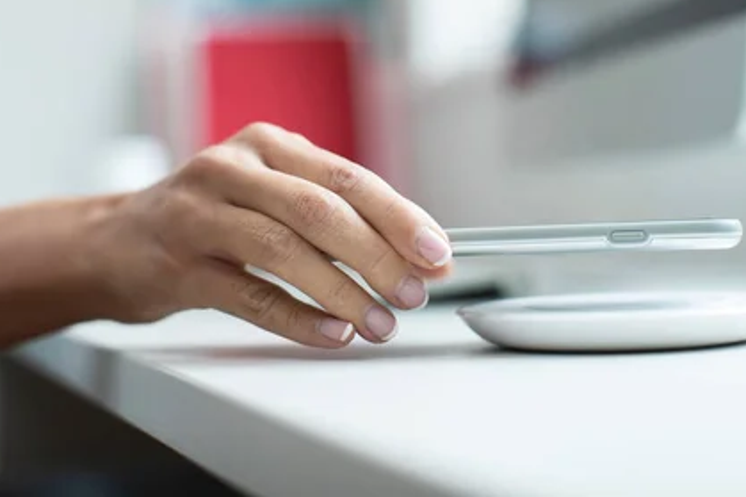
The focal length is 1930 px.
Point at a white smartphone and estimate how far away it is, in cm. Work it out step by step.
Location: (597, 237)
Edges: (451, 244), (743, 230)
Size in pixels = √((743 − 451)² + (244 − 230)²) = 292 px
True size ≈ 8.5 cm
Distance from the camera = focal length × true size ÷ size in pixels = 1930 × 8.5 ÷ 292 = 56.2 cm
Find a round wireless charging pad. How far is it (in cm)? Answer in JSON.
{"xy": [625, 321], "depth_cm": 55.3}
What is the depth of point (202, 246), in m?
0.607
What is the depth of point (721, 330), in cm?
56.1
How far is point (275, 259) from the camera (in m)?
0.588
